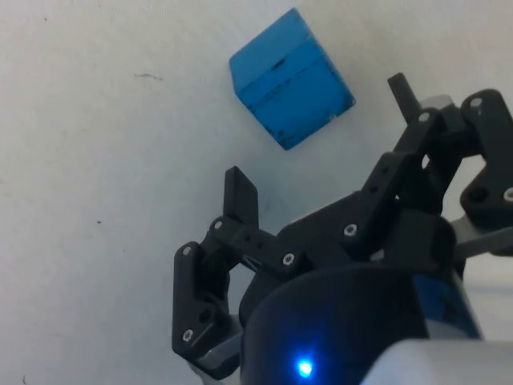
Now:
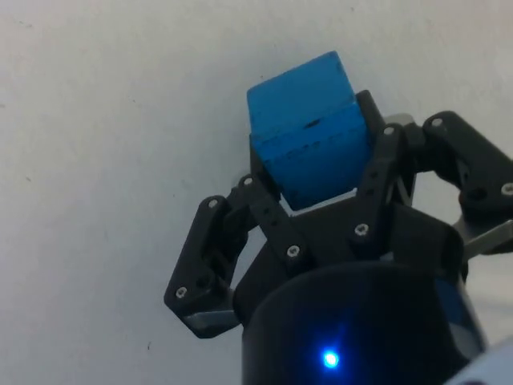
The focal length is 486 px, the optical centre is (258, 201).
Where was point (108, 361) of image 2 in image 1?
out of view
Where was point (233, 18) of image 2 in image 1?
out of view
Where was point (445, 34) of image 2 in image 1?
out of view
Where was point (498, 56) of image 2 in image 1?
out of view
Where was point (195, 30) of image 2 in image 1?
out of view
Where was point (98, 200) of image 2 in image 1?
out of view
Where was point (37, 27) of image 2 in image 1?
out of view
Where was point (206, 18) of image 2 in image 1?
out of view
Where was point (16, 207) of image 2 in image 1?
out of view
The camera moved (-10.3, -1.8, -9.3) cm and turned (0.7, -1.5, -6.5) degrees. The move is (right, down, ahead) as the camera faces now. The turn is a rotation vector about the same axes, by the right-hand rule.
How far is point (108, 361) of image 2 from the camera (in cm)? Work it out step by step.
In image 1: out of view, so can't triangulate
Depth ≈ 58.6 cm
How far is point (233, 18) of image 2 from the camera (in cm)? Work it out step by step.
In image 1: out of view, so can't triangulate
Depth ≈ 34.7 cm
